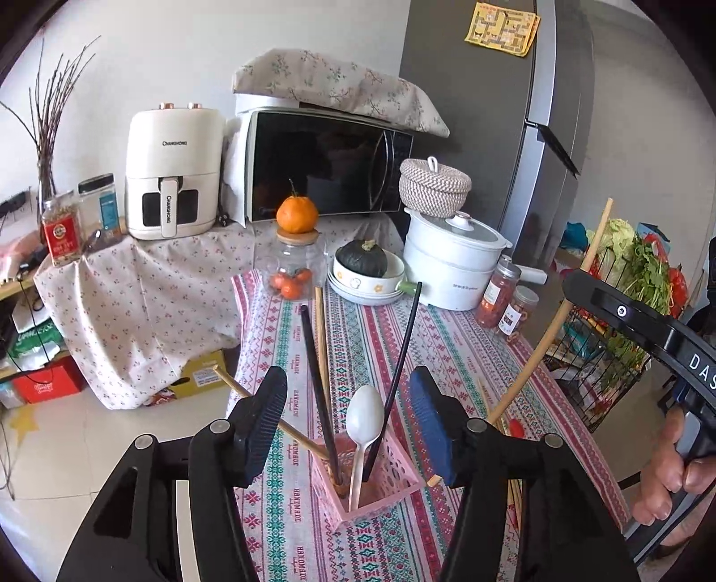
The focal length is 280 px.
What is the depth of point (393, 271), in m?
0.583
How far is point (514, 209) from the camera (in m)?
0.659
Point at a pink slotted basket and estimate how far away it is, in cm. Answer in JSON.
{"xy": [385, 488], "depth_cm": 24.2}
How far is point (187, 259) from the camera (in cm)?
54.1
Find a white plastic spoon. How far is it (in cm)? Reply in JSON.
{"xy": [365, 417], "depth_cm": 21.7}
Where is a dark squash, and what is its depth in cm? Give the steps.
Pixel: (363, 258)
Opposite edges: (334, 256), (387, 260)
Span in the image = √((387 - 334)² + (260 - 256)²) = 53 px
Actual span ≈ 11.0 cm
Distance = focal length · actual span / span in the image = 280 · 11.0 / 53 = 58.1 cm
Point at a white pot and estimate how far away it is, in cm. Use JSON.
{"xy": [452, 260], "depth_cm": 52.3}
